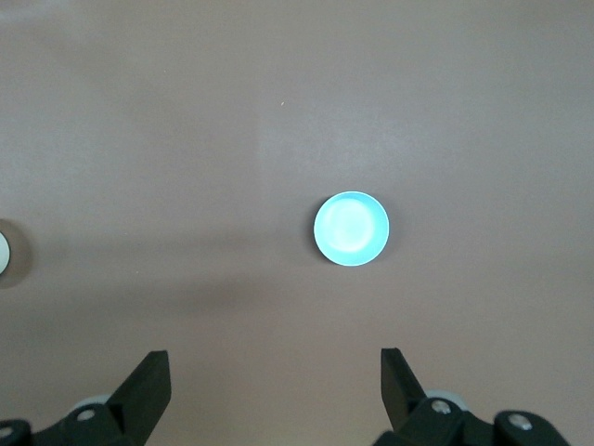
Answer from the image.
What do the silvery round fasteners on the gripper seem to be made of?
They seem to be made of metal.
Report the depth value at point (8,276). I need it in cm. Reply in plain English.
It's roughly 61.5cm from the lens.
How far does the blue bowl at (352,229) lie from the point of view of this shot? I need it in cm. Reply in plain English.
I'd say 60.8cm.
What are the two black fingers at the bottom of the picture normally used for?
They are normally used to grip and pick things up.
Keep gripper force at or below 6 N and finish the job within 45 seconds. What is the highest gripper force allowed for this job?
The highest gripper force allowed is 6 N.
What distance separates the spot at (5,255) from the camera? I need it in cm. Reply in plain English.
It's about 59.5cm away.
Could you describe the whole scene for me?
The camera looks down on a plain, greyish-beige surface with a bright turquoise round object, which looks like a small bowl or cup, near the middle. Part of another pale, rounded object shows at the left edge. Two black gripper fingers reach in from the bottom corners.
